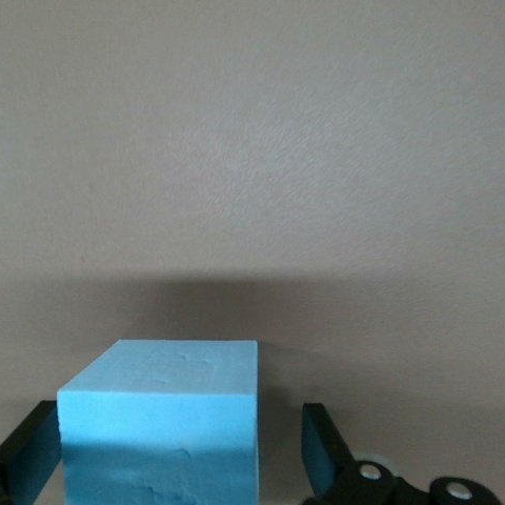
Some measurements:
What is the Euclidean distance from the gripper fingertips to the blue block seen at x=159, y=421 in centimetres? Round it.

Measured at the fingertips, my distance to the blue block seen at x=159, y=421 is 5 cm.

